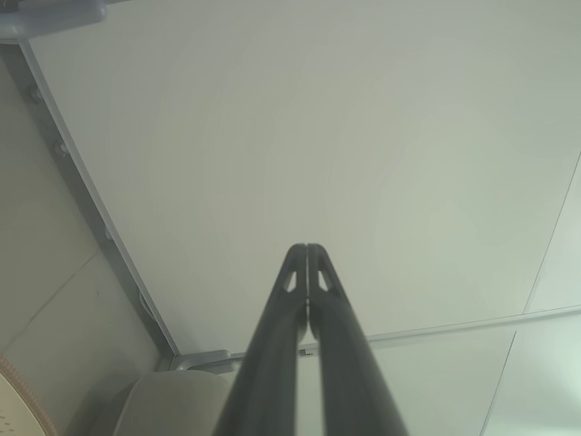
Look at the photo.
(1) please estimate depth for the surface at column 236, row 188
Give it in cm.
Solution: About 71 cm
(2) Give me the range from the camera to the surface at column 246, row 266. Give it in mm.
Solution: About 823 mm
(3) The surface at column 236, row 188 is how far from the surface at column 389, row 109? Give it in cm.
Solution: About 38 cm
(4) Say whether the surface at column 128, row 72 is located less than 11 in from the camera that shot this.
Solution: No
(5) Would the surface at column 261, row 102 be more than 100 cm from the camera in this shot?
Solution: No
